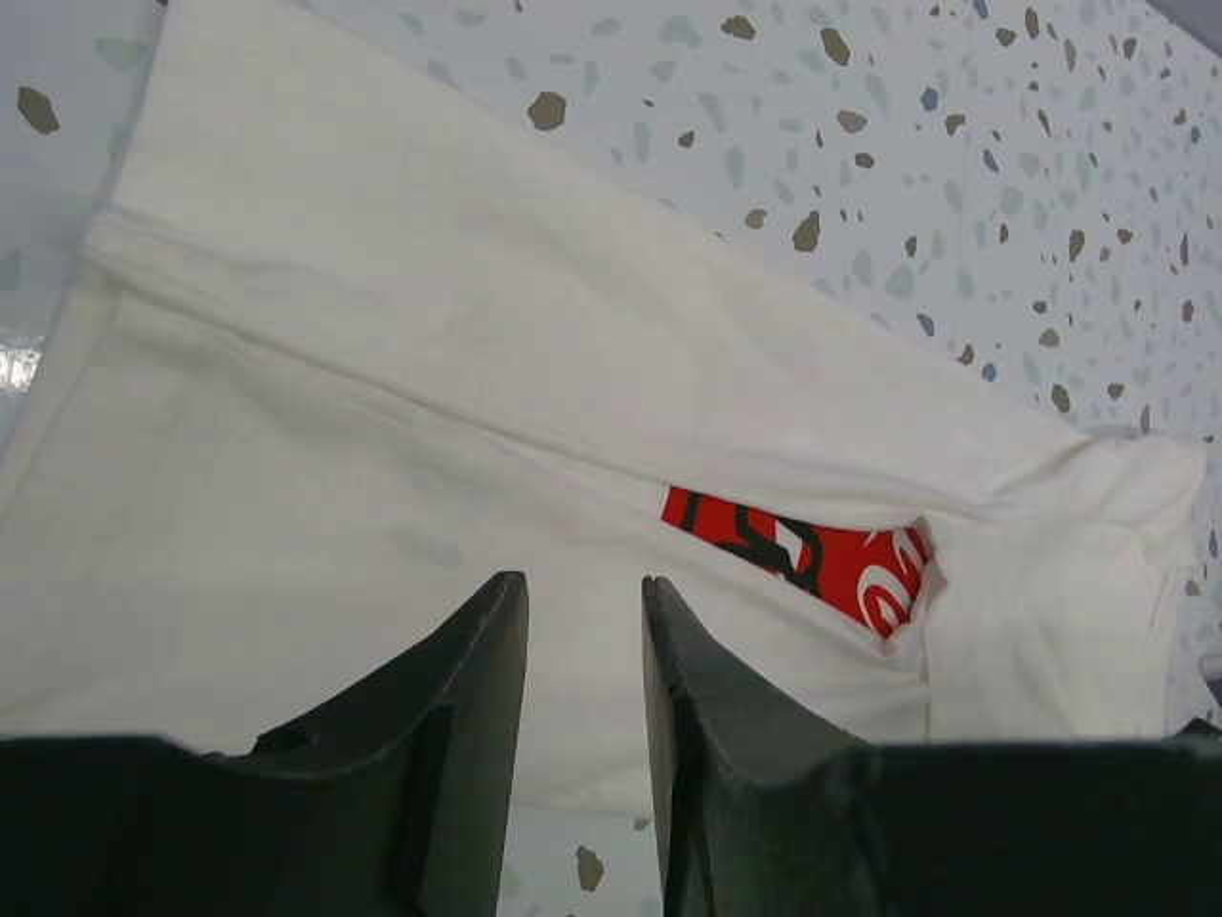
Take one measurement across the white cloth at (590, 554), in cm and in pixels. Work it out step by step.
Real size ~ 25.1 cm
Opposite edges: (556, 805), (639, 200)
Apparent size = sqrt((639 - 556)**2 + (805 - 200)**2) = 611 px
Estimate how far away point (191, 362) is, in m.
0.238
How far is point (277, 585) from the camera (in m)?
0.247
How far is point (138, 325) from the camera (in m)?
0.231
